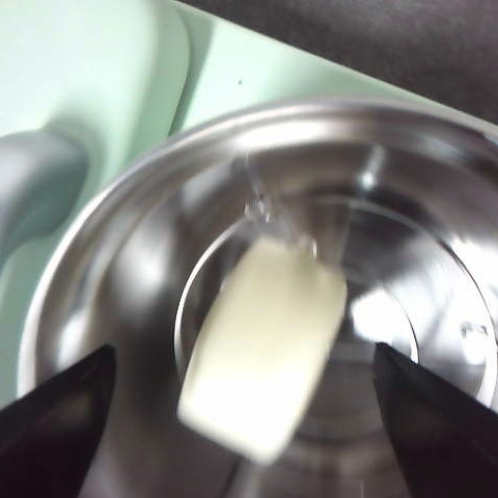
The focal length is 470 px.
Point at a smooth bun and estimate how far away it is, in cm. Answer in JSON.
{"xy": [266, 343], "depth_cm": 12.0}
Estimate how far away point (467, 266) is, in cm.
13.2
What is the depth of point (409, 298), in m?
0.15
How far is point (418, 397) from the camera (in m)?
0.09
